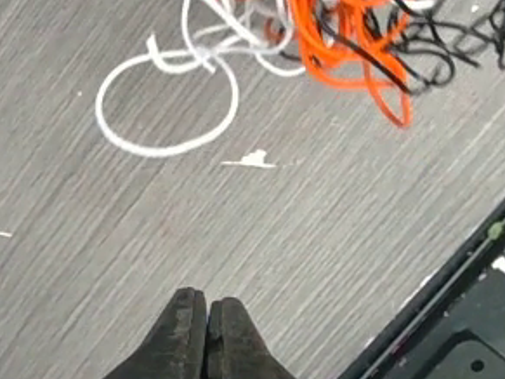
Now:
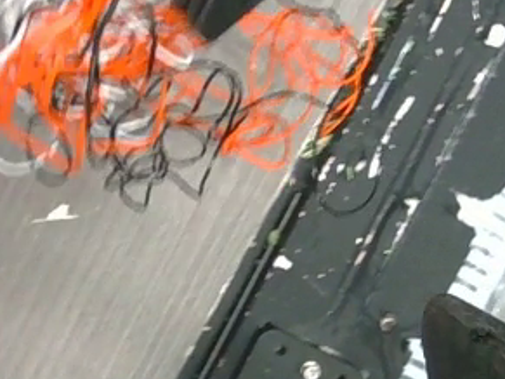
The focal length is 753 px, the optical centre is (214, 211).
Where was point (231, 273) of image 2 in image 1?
[438, 266]
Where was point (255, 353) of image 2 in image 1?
[446, 363]
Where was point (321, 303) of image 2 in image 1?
out of view
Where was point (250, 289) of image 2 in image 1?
[453, 284]
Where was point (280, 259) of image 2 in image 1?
[500, 260]
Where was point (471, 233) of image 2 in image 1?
out of view
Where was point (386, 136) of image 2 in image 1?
out of view
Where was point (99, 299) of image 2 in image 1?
[279, 264]
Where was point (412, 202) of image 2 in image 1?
out of view
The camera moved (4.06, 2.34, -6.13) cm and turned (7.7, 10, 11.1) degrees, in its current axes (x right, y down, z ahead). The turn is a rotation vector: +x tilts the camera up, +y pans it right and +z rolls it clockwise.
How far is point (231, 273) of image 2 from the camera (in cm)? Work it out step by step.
Match in image 1: (438, 266)
Lens distortion: small
Corrected for the turn = (438, 266) rotated by (-7.7, -10, -11.1) degrees = (319, 334)
Parallax in x = 319 - 231 = 88 px
Pixels from centre = 319 - 214 = 105 px
Depth = (focal length · move right - pixels from centre · move ahead) / parallax = (753 · 4.06 - 105 · (-6.13)) / 88 = (3057.18 - (-643.65)) / 88 = 3700.83 / 88 = 42.1 cm
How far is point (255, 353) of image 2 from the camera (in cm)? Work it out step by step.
Match in image 1: (446, 363)
Lens distortion: small
Corrected for the turn = (446, 363) rotated by (-7.7, -10, -11.1) degrees = (348, 428)
Parallax in x = 348 - 255 = 93 px
Pixels from centre = 348 - 214 = 134 px
Depth = (focal length · move right - pixels from centre · move ahead) / parallax = (753 · 4.06 - 134 · (-6.13)) / 93 = (3057.18 - (-821.42)) / 93 = 3878.6 / 93 = 41.7 cm
